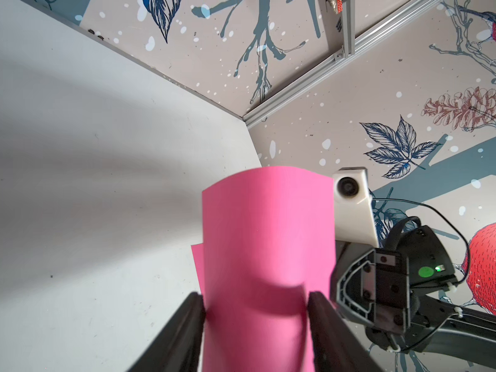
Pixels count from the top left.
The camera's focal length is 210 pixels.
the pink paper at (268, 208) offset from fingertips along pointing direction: 0.8 cm.
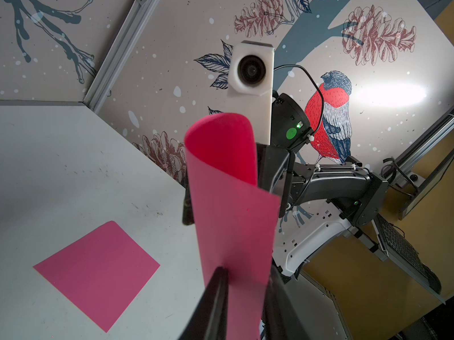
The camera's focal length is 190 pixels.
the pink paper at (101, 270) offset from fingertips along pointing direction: 16.6 cm.
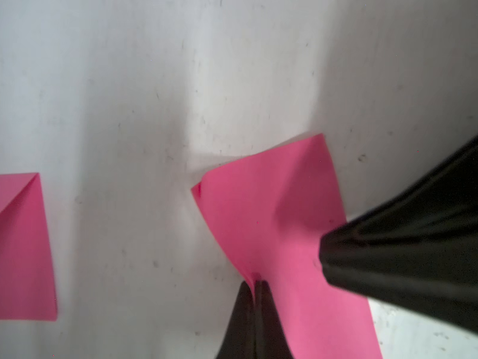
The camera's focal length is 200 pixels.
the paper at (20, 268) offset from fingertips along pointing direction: 1.3 cm.
